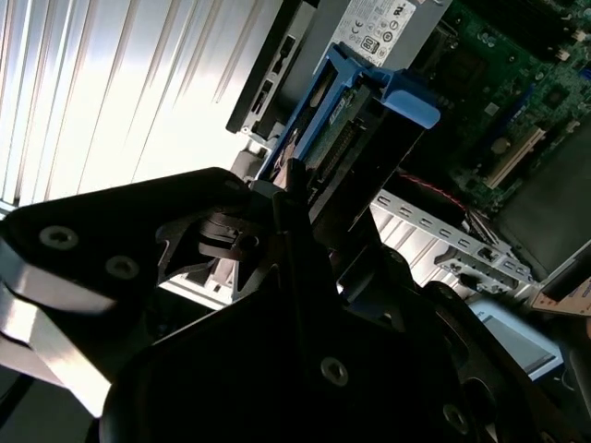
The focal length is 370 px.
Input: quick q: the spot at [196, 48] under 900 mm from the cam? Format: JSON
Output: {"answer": true}
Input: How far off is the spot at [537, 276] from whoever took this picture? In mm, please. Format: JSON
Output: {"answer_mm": 390}
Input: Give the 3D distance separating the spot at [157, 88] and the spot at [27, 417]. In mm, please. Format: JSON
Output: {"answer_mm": 1289}
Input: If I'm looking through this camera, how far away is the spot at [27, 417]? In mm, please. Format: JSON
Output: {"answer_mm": 1169}
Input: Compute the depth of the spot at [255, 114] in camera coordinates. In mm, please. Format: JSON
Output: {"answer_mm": 282}
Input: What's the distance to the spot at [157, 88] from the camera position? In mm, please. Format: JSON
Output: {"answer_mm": 436}
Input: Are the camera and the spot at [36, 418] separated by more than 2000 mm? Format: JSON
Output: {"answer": false}
